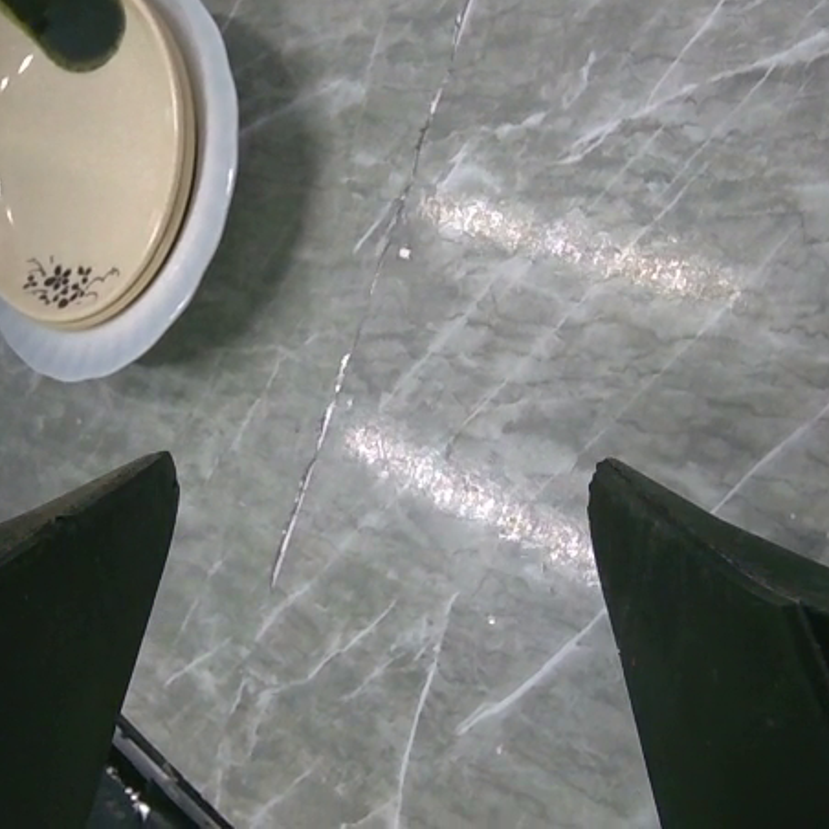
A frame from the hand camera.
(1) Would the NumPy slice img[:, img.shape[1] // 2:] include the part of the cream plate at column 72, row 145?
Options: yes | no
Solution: no
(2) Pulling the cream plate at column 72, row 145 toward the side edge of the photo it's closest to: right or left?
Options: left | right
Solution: left
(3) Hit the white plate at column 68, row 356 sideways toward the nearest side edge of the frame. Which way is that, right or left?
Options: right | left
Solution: left
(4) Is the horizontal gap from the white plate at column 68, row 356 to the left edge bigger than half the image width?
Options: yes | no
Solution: no
